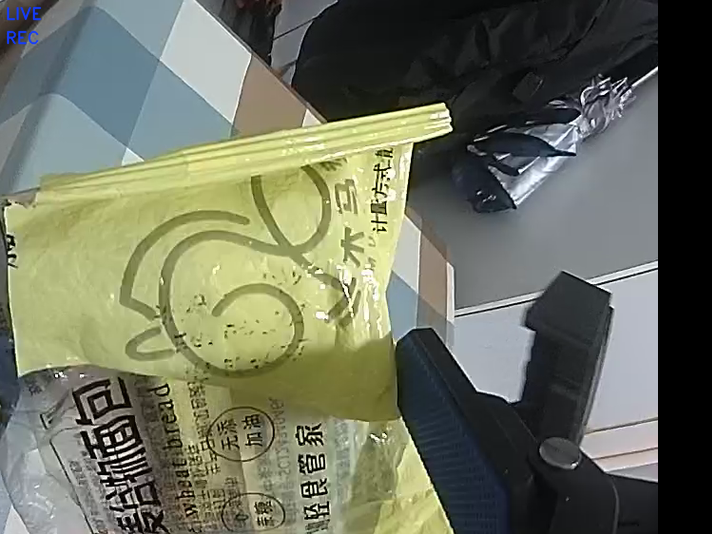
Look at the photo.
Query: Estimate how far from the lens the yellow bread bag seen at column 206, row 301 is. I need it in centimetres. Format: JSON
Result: {"estimate_cm": 9.1}
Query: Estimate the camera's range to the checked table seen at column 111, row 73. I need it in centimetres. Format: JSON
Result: {"estimate_cm": 26.4}
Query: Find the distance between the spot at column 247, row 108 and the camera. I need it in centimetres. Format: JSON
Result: {"estimate_cm": 35.5}
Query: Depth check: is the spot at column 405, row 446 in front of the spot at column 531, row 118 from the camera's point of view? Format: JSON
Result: {"estimate": true}
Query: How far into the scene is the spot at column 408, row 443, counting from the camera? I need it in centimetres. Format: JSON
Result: {"estimate_cm": 11.3}
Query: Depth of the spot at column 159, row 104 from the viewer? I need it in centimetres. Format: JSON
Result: {"estimate_cm": 29.0}
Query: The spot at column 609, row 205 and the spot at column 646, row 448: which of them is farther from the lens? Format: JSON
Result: {"estimate": "spot at column 646, row 448"}
